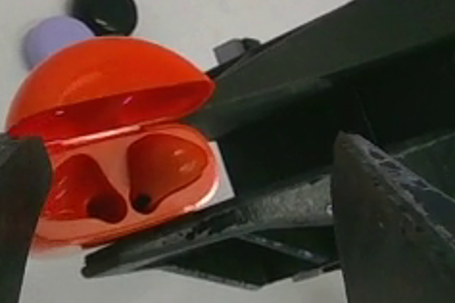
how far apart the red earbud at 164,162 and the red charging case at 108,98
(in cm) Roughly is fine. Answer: 2 centimetres
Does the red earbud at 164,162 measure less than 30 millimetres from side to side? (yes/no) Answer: yes
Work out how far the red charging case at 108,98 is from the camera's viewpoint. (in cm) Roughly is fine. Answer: 15 centimetres
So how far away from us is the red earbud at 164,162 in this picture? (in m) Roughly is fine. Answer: 0.16 metres
